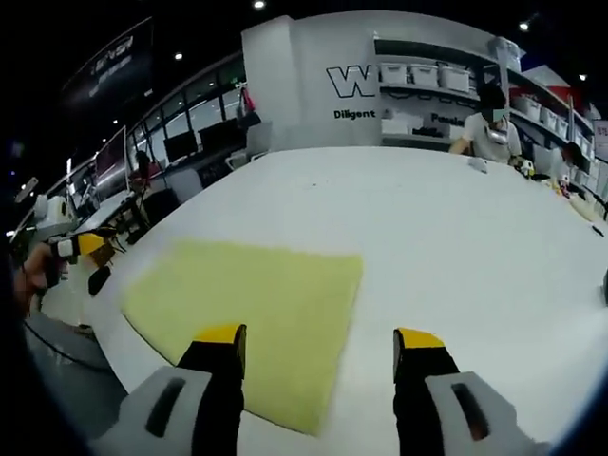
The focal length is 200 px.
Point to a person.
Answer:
(489, 128)

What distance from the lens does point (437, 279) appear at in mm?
217

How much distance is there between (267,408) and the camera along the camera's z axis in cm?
12.4

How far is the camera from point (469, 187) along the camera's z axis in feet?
1.45

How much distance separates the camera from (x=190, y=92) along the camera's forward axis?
2707 mm

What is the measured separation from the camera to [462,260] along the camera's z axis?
23.5cm

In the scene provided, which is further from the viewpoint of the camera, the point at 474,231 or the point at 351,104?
the point at 351,104

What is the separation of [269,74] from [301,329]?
2809mm

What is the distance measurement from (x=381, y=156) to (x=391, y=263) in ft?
2.11

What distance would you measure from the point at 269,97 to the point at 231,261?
2599mm

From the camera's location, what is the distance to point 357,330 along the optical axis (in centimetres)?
18.4

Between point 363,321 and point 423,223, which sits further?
point 423,223

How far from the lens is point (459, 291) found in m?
0.20

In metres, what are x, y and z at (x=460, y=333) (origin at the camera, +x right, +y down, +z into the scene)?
(0.150, 0.100, 0.152)

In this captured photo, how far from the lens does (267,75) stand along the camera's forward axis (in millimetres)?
1882

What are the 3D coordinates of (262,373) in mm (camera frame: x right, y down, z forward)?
(-50, 128, 153)

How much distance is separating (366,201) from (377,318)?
277 mm

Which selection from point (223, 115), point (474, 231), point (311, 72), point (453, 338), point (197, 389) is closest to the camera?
point (197, 389)
